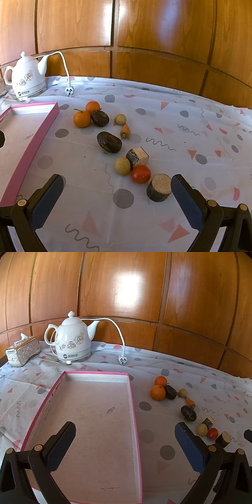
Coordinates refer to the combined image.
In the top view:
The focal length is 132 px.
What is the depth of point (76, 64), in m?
0.480
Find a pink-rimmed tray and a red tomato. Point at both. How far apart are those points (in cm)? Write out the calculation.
Pink-rimmed tray: pixel (34, 140), depth ≈ 21.3 cm
Red tomato: pixel (140, 173), depth ≈ 18.7 cm
Offset across the image ≈ 19.5 cm
Depth offset = 21.3 - 18.7 = 2.6 cm
Distance = sqrt(offset across the image^2 + depth offset^2) = sqrt(19.5^2 + 2.6^2) = 19.7 cm
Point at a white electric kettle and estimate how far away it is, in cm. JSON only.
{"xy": [26, 80], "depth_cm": 37.2}
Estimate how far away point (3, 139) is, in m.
0.102
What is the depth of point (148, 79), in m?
0.477
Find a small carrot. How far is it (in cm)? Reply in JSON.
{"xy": [125, 131], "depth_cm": 26.5}
